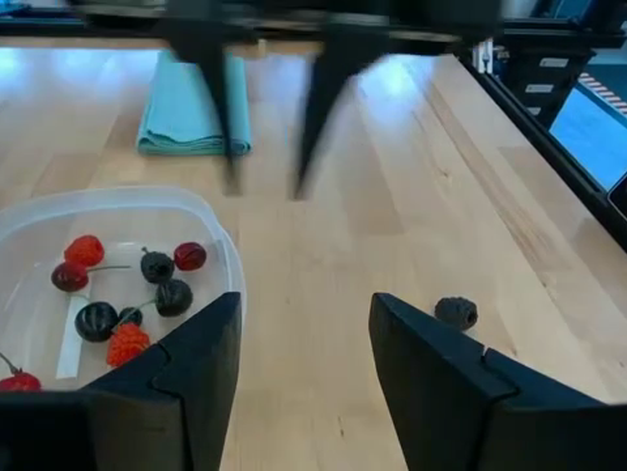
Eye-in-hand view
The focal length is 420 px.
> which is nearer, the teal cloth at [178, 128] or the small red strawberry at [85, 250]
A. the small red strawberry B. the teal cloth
A.
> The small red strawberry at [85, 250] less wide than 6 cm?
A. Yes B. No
A.
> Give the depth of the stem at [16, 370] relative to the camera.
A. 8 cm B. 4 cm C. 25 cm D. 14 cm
C.
